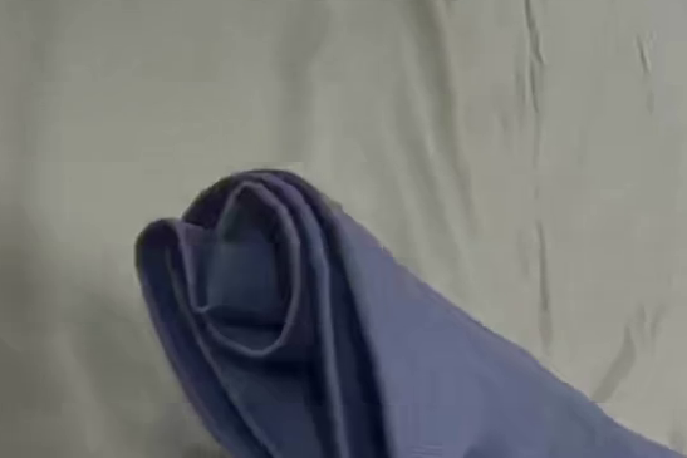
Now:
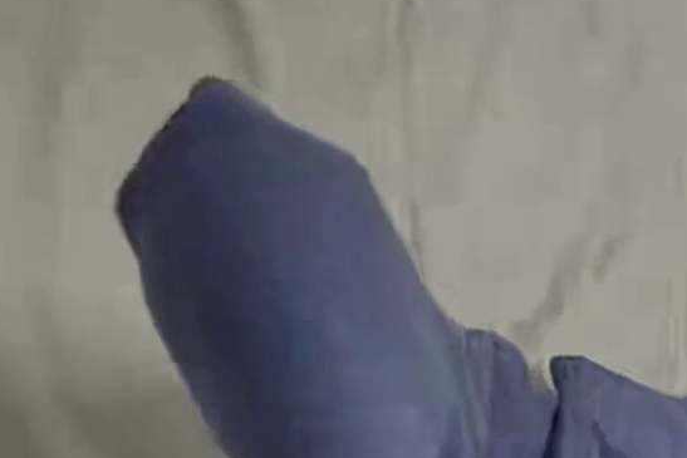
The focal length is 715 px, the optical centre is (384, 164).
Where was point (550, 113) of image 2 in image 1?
[625, 182]
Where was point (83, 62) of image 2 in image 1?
[315, 46]
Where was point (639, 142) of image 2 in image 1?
[678, 223]
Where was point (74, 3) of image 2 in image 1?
out of view
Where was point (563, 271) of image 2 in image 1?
[630, 332]
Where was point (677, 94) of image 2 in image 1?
out of view
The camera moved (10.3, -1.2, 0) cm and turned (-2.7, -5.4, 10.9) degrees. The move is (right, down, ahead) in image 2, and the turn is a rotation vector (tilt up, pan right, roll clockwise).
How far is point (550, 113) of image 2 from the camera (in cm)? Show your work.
Match in image 1: (625, 182)
Lens distortion: too large to triangulate
Estimated depth ≈ 47.7 cm
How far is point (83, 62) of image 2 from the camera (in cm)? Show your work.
Match in image 1: (315, 46)
Lens distortion: too large to triangulate
Estimated depth ≈ 25.1 cm
